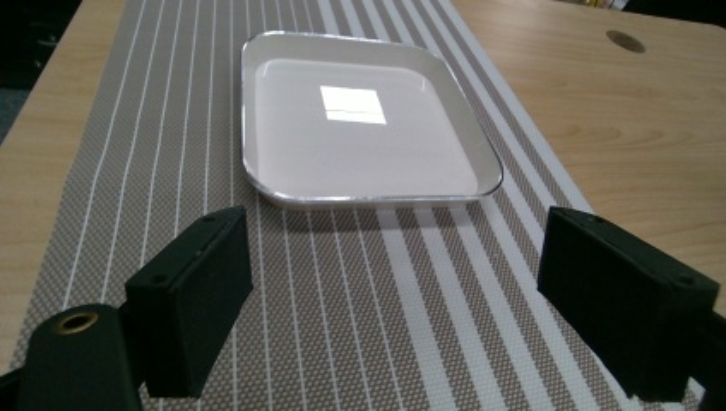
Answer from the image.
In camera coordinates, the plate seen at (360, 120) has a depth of 24.8 centimetres.
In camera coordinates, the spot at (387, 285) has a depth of 18.1 centimetres.
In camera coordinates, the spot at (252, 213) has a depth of 18.9 centimetres.
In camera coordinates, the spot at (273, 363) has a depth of 14.9 centimetres.
